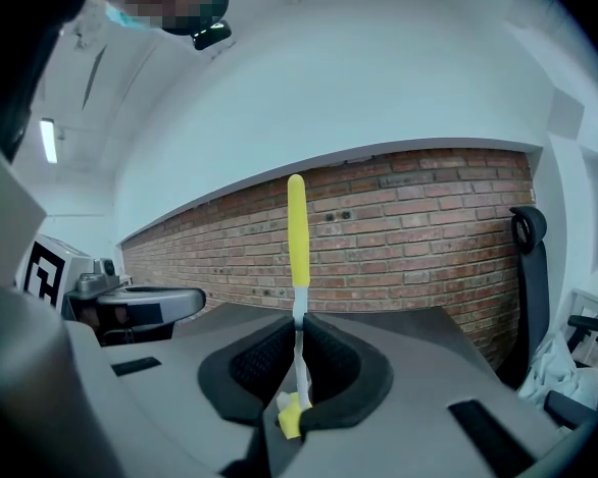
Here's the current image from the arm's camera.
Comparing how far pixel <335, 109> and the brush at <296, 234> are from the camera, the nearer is the brush at <296, 234>.
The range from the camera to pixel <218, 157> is 70.2 cm.
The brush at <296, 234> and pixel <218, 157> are 83.8 cm apart.
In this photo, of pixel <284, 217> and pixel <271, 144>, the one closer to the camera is pixel <271, 144>.
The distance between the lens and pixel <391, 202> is 56.3 cm.
